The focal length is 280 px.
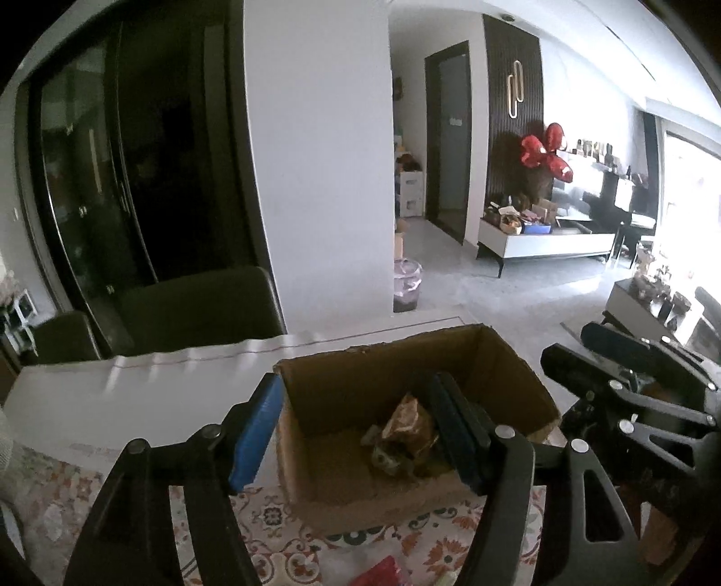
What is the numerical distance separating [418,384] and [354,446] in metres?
0.113

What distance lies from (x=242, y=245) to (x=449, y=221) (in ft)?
7.869

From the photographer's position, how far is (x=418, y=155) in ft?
9.999

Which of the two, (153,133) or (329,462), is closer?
(329,462)

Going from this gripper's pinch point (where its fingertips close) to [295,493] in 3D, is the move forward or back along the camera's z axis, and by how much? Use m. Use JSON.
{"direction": "forward", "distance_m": 0.028}

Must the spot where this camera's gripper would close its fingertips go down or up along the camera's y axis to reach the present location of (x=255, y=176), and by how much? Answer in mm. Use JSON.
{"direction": "up", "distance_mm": 566}

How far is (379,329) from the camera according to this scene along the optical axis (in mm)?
525

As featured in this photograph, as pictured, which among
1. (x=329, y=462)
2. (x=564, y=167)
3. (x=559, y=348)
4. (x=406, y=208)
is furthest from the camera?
(x=406, y=208)

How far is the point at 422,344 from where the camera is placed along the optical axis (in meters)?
0.286

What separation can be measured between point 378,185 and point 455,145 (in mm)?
1941

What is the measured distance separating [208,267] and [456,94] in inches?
107.25

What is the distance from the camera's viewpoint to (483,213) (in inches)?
83.84

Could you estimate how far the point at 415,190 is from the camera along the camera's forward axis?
3.152 metres

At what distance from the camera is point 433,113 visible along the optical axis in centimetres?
251.9

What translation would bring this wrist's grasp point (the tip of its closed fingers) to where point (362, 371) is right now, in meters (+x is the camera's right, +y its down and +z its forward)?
(0.005, 0.034, 0.156)

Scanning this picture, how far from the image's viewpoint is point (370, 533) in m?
0.231

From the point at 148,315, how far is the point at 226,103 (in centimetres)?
96.1

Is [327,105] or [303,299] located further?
[303,299]

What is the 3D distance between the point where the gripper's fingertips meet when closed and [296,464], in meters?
0.144

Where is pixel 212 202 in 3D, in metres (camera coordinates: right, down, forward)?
(-0.717, -0.515, 1.165)

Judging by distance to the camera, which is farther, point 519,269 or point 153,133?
point 519,269

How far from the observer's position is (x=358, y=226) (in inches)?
48.20

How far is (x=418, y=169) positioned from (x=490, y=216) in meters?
1.530

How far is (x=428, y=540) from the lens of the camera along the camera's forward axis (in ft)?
0.713

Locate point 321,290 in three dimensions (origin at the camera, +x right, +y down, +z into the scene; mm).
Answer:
(-180, -82, 1364)

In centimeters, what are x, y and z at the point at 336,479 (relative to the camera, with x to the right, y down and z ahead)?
(-2.5, 20.5, 28.3)

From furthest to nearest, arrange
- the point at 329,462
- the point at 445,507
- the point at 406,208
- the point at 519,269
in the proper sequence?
the point at 406,208 > the point at 519,269 > the point at 329,462 > the point at 445,507
